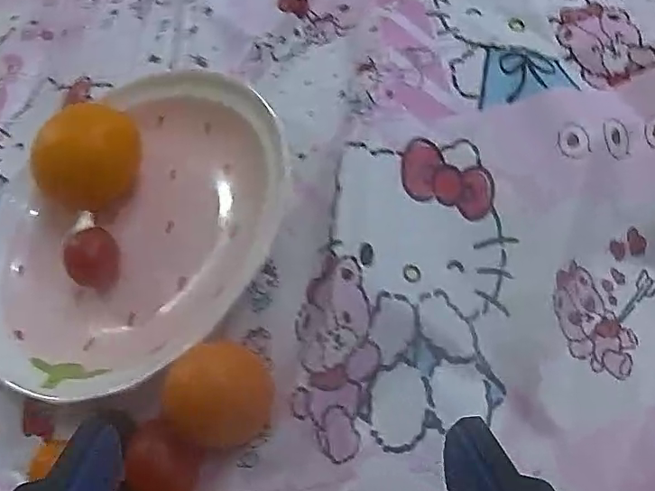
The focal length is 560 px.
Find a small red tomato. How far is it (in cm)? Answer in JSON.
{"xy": [90, 251], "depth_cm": 27.0}
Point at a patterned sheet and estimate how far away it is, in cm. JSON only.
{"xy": [647, 105], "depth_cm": 20.1}
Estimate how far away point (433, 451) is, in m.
0.189
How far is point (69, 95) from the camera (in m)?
0.366
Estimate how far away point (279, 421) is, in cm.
21.4
